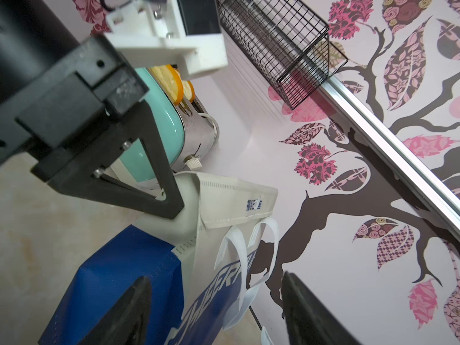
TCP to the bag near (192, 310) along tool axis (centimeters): 3.2
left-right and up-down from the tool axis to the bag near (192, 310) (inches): 0.8 left / 2.8 down
